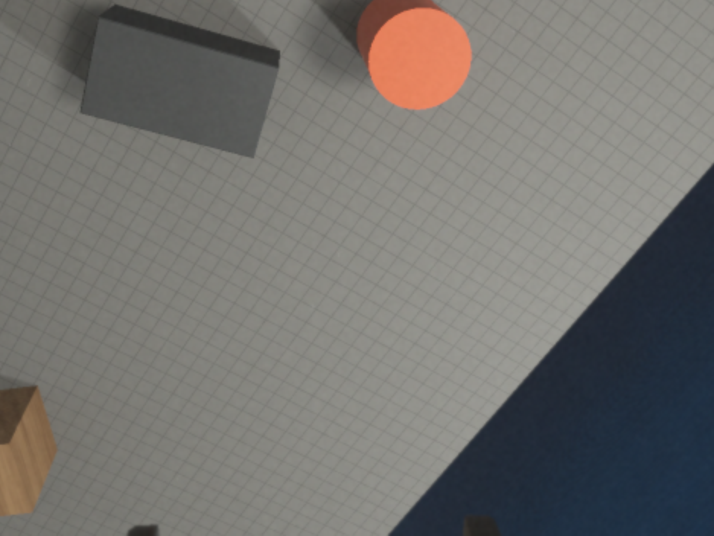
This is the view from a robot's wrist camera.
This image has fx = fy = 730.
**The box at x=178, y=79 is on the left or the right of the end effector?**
Left!

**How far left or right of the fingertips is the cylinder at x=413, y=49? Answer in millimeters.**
Close to 55 mm right.

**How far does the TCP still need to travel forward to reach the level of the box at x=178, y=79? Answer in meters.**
It's 0.296 m.

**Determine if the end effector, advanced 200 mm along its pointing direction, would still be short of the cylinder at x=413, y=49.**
Yes.

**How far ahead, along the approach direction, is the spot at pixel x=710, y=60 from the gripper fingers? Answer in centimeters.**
It's 34.2 cm.

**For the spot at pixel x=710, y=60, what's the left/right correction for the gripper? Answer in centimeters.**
Roughly 24.2 cm right.

